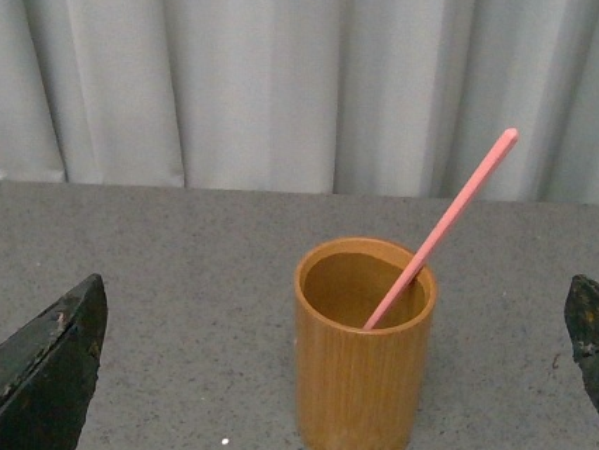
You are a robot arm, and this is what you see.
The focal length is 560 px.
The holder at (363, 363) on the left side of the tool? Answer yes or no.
no

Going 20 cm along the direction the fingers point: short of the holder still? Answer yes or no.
no

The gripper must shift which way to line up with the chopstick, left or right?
My answer: right.

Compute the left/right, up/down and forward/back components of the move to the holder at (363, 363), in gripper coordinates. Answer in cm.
It's 4 cm right, 18 cm down and 13 cm forward.

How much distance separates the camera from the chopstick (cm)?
It's 31 cm away.

